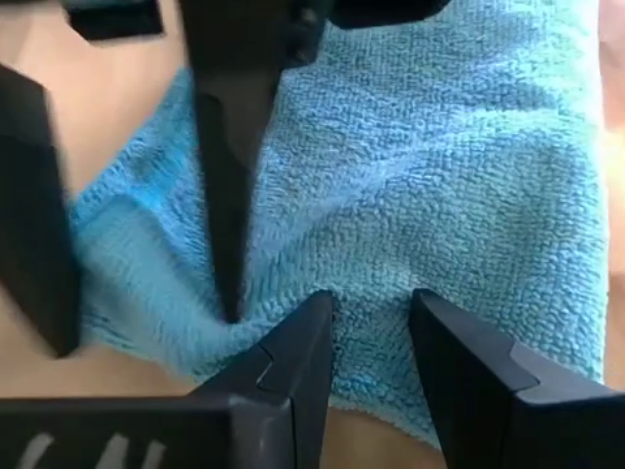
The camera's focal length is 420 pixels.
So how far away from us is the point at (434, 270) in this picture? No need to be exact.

4 in

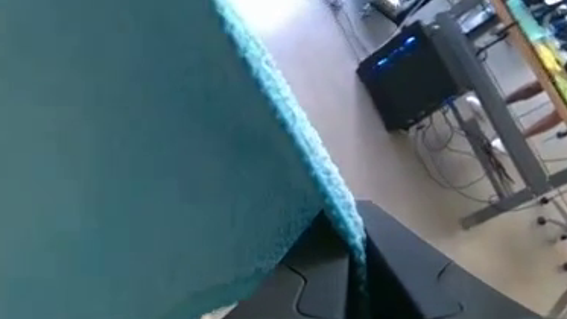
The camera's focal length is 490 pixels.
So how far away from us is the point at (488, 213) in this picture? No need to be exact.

119 in

